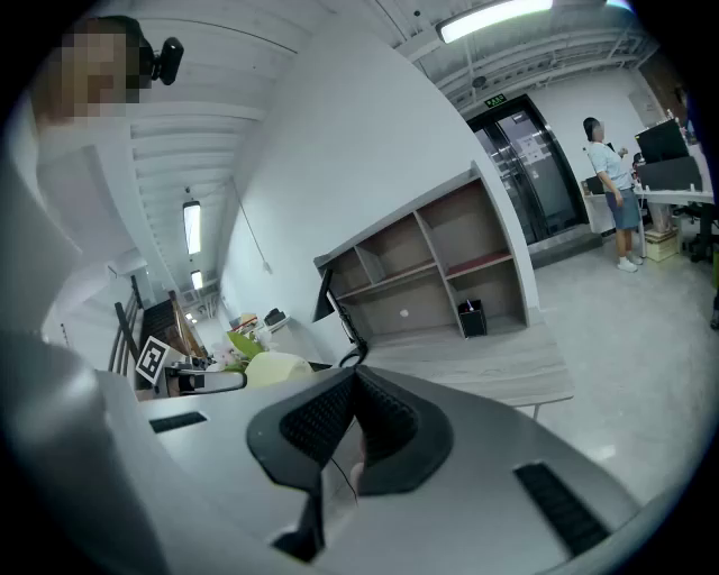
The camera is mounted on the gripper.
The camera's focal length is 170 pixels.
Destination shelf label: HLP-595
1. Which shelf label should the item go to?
The item should go to the shelf labelled HLP-595.
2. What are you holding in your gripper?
Nothing that can be clearly seen.
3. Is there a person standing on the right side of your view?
Yes, there is.
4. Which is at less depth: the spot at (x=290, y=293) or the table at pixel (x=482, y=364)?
Going with the table at pixel (x=482, y=364).
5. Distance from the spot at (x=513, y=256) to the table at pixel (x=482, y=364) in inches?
Estimated: 14.4in.
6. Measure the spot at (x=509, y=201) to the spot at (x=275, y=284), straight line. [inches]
Somewhere around 78.4in.
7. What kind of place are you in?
An indoor office or workspace.
